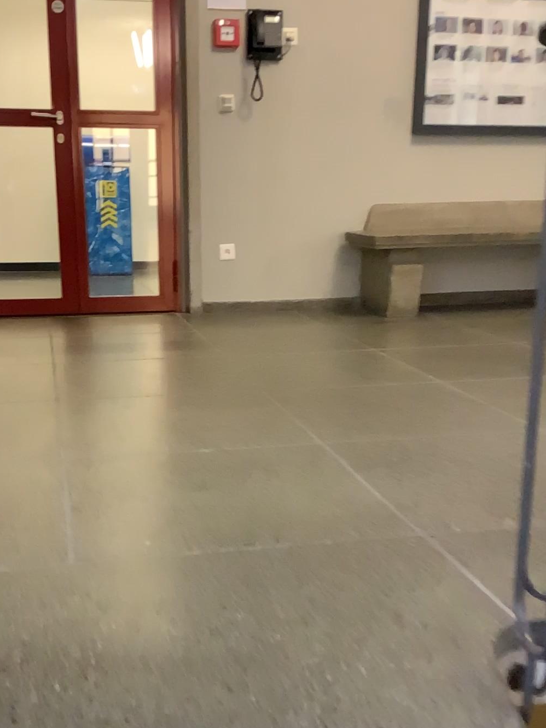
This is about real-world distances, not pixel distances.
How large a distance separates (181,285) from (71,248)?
65cm

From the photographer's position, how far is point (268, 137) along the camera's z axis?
195 inches

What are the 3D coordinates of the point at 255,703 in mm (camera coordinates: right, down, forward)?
(-24, 476, 1200)

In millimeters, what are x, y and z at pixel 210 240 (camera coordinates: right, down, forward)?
(-352, -697, 4937)

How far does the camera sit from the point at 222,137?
16.1ft

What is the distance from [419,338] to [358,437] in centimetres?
167

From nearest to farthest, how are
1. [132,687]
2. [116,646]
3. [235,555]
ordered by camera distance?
[132,687] < [116,646] < [235,555]

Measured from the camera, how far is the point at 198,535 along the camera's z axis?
1785 mm

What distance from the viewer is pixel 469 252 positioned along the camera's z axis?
4716mm

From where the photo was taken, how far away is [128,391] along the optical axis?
3.00 m

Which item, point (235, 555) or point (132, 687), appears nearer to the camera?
point (132, 687)

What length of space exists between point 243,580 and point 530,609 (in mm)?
521

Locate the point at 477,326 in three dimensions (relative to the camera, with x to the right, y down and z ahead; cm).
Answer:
(103, -19, 446)

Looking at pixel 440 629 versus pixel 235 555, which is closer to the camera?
pixel 440 629

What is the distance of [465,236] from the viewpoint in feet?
15.9

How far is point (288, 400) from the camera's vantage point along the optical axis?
2924 mm

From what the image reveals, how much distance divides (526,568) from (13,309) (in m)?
3.75

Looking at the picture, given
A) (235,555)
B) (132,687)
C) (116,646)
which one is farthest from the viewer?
(235,555)

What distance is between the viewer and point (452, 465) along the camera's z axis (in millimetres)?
2260

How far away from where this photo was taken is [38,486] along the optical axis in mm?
2057

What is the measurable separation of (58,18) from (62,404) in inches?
103

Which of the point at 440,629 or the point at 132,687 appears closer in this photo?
the point at 132,687

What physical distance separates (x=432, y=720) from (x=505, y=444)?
1.33 meters
